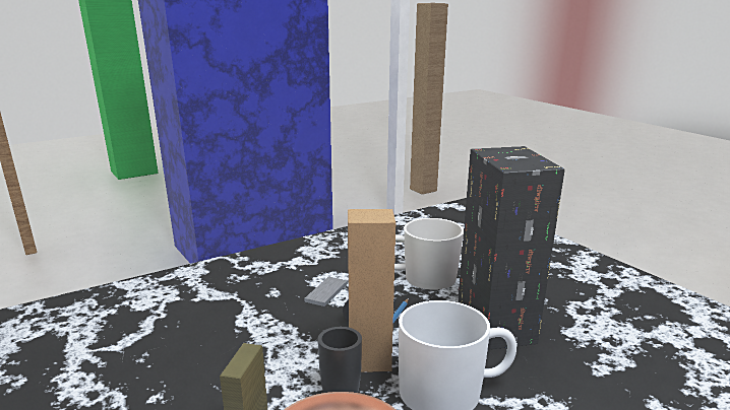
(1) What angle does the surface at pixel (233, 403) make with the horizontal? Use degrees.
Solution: 90
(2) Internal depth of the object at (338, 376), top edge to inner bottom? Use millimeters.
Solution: 60
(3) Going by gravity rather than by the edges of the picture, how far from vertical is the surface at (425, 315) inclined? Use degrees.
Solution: 0
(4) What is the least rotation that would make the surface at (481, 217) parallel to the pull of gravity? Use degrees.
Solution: 0
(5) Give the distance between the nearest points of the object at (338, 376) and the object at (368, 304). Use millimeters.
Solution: 6
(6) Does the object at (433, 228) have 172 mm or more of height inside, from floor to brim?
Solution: No
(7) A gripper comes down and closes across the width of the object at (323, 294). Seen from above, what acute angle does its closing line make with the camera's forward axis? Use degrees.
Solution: 66
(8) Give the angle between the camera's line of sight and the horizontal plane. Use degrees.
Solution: 20
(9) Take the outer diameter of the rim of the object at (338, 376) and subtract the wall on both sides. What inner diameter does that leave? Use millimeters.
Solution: 39
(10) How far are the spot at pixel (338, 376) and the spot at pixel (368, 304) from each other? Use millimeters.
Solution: 84
